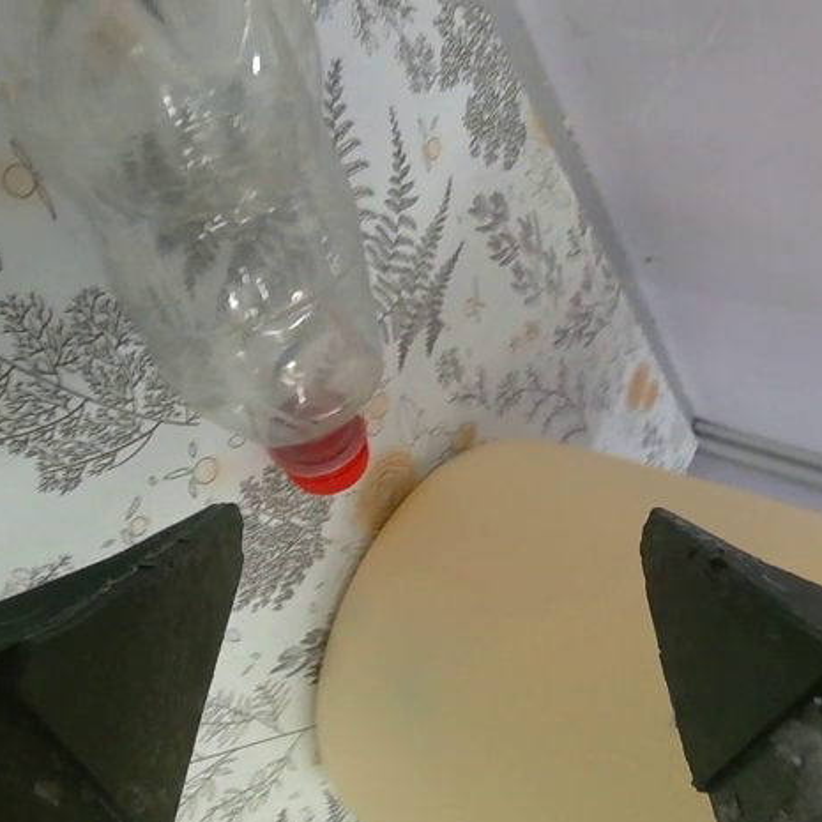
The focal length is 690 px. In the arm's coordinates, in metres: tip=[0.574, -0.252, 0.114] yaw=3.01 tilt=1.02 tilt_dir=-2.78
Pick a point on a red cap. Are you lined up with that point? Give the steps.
Red cap: at (329, 464)
Where the gripper would land if lowered vertically: (170, 412)
Gap right in the picture ~ 0.031 m
Gap up in the picture ~ -0.020 m
Picture right, in the arm's axes = (cos(yaw), sin(yaw)) = (cos(3.01), sin(3.01)) = (-0.991, 0.131)
Picture up, in the arm's axes = (-sin(yaw), cos(yaw)) = (-0.131, -0.991)
Move = gap right * picture right + gap up * picture up = 0.031 * (-0.991, 0.131) + (-0.020) * (-0.131, -0.991) = (-0.028, 0.024) m
New position = tip + move = (0.574, -0.252) + (-0.028, 0.024) = (0.546, -0.228) m
Distance to move = sqrt((-0.028)**2 + 0.024**2) = 0.037 m
Lined up (within 0.02 m)? 0.037 >= 0.02, so no
